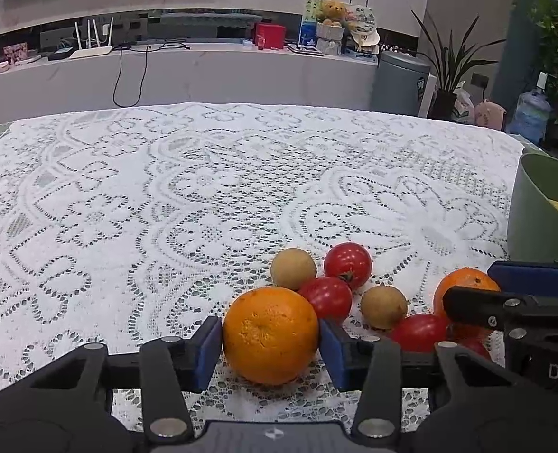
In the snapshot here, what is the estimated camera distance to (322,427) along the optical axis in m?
0.061

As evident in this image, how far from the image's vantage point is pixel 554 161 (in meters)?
0.275

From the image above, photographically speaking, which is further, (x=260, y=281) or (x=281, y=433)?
(x=260, y=281)

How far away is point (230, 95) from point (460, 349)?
1.662m

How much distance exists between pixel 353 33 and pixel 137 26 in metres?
1.128

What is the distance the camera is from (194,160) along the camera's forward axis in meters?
0.334

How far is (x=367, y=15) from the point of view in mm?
1668

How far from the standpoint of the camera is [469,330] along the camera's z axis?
0.540ft

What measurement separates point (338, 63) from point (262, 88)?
402 mm

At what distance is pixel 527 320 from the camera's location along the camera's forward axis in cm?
11.0

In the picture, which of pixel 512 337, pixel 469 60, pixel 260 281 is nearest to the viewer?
pixel 512 337

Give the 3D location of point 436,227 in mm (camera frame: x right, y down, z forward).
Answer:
(138, 0, 289)

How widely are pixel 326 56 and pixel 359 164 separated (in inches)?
58.86

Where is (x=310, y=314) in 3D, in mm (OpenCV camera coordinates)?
(13, 36, 143)

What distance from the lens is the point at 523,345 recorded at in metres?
0.099

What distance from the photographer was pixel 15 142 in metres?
0.350

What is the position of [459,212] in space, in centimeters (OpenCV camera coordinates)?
(17.9, -1.5, 32.0)

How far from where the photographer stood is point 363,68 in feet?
5.383

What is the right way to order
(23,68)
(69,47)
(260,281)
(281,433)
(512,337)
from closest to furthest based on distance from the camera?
(281,433) < (512,337) < (260,281) < (23,68) < (69,47)

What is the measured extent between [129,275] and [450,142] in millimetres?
482

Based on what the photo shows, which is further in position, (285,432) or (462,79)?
(462,79)

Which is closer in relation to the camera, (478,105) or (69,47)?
(69,47)

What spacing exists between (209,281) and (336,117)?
35.9 centimetres
